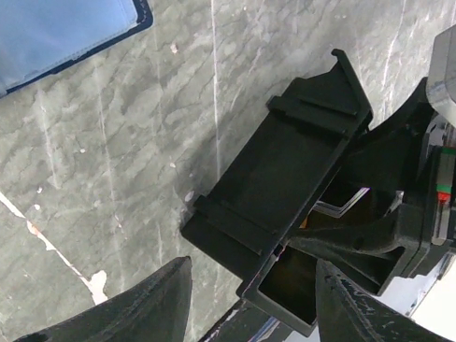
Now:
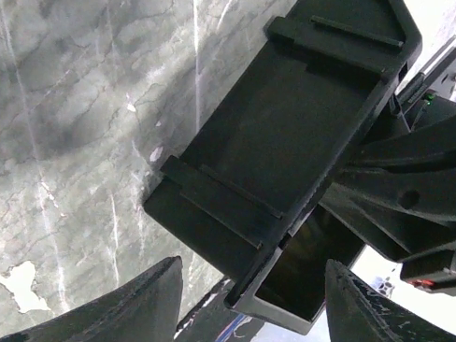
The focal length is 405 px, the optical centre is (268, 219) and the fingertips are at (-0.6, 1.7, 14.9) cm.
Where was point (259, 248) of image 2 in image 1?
[260, 255]
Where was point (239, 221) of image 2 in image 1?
[246, 241]
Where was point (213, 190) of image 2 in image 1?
[230, 218]
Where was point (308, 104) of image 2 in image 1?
[297, 156]
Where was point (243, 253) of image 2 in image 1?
[249, 260]
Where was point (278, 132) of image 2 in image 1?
[275, 177]
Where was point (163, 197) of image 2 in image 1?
[194, 225]
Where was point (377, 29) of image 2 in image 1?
[342, 103]
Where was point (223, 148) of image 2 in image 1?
[238, 189]
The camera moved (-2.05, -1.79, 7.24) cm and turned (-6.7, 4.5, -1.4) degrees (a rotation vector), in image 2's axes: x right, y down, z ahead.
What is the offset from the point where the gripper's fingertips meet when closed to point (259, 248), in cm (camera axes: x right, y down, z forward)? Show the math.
Match in image 1: (260, 255)
Lens distortion: small
Without the rotation = (260, 255) rotated by (6.7, -4.5, 1.4) degrees = (228, 207)
Parallax in y = 207 - 248 = -41 px
Pixels from centre = 207 - 219 = -12 px
Depth = (focal length * move down - pixels from centre * move ahead) / parallax = (405 * (-1.79) - (-12) * 7.24) / (-41) = (-724.95 - (-86.88)) / (-41) = -638.07 / (-41) = 15.6 cm
Right of the camera = (x - centre x) * depth / focal length = (259 - 268) * 15.6 / 405 = -0.3 cm
Down from the camera = (y - centre y) * depth / focal length = (248 - 219) * 15.6 / 405 = 1.1 cm
Offset = (right, down, depth) - fingertips = (-0.3, 1.1, 15.6) - (-0.6, 1.7, 14.9) = (0.3, -0.6, 0.7) cm
Between the fingers? maybe
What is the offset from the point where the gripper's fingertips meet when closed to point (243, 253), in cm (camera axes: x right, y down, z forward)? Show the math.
Match in image 1: (249, 260)
Lens distortion: small
Without the rotation = (249, 260) rotated by (6.7, -4.5, 1.4) degrees = (217, 212)
Parallax in y = 212 - 253 = -41 px
Pixels from centre = 212 - 219 = -7 px
Depth = (focal length * move down - pixels from centre * move ahead) / parallax = (405 * (-1.79) - (-7) * 7.24) / (-41) = (-724.95 - (-50.68)) / (-41) = -674.27 / (-41) = 16.4 cm
Right of the camera = (x - centre x) * depth / focal length = (243 - 268) * 16.4 / 405 = -1.0 cm
Down from the camera = (y - centre y) * depth / focal length = (253 - 219) * 16.4 / 405 = 1.4 cm
Offset = (right, down, depth) - fingertips = (-1.0, 1.4, 16.4) - (-0.6, 1.7, 14.9) = (-0.4, -0.3, 1.5) cm
Between the fingers? maybe
